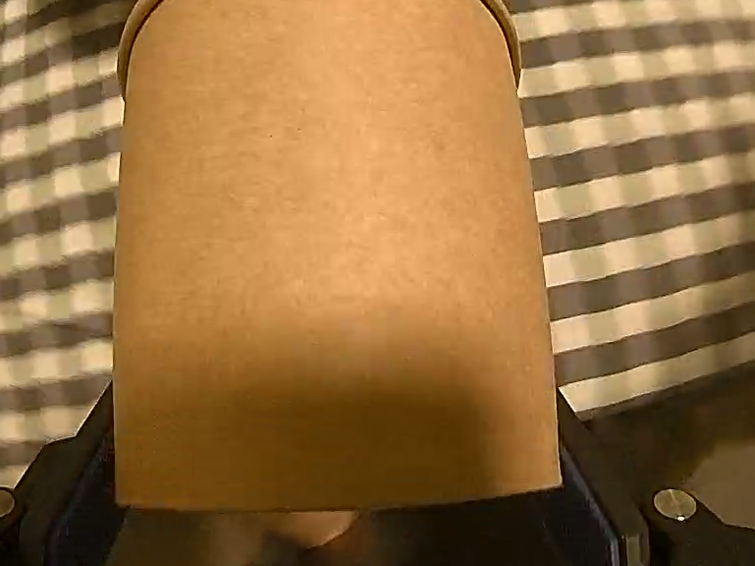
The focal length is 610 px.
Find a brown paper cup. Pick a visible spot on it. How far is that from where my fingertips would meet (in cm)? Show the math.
Where the fingertips would meet: pixel (330, 386), depth ≈ 13.1 cm
Brown paper cup: pixel (335, 333), depth ≈ 7.2 cm
Forward = object depth − fingertip depth = 7.2 − 13.1 = -5.9 cm
Right of the fingertips ≈ 0.1 cm
Down from the fingertips ≈ -2.2 cm
Straight-line distance = √(forward² + right² + down²) = √((-5.9)² + 0.1² + (-2.2)²) = 6.3 cm
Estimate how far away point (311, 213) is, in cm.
7.6
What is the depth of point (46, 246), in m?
0.182
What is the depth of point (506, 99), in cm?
9.9
